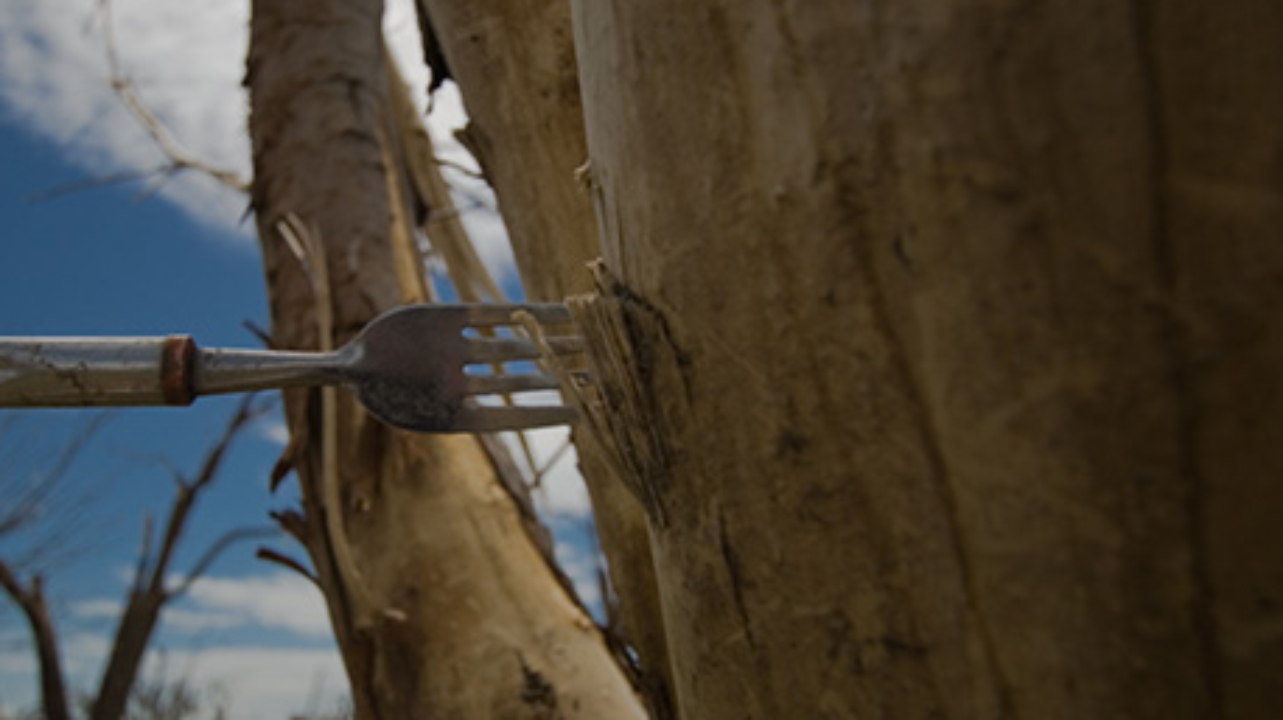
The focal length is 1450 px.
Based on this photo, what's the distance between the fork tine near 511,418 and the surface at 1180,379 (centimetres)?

It's about 17.7 centimetres.

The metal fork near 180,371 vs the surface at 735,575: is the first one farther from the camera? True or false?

True.

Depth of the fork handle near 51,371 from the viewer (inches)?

About 12.3 inches from the camera.

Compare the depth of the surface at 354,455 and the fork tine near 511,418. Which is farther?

It would be the surface at 354,455.

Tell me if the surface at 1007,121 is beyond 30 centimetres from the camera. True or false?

False.

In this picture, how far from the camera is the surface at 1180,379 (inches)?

Looks like 7.8 inches.

